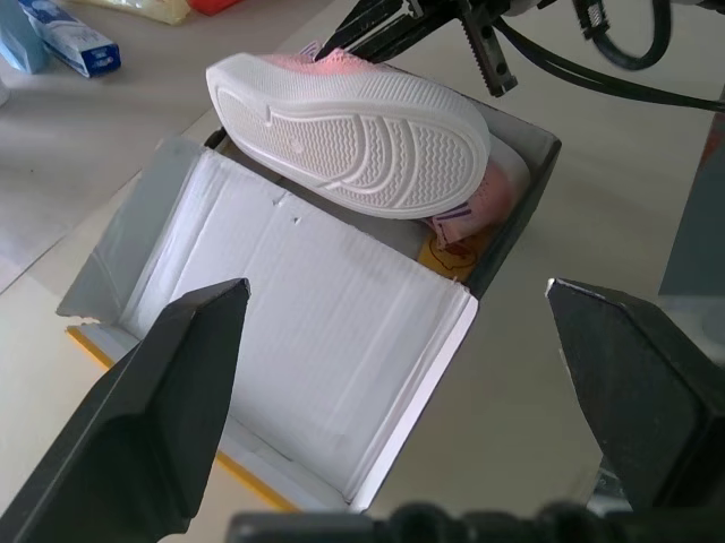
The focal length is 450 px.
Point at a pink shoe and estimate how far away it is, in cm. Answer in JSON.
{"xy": [376, 138], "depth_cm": 19.5}
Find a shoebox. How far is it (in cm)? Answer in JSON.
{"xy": [354, 334], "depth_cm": 21.6}
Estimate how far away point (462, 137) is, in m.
0.184
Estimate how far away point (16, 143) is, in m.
0.343
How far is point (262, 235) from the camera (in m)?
0.233
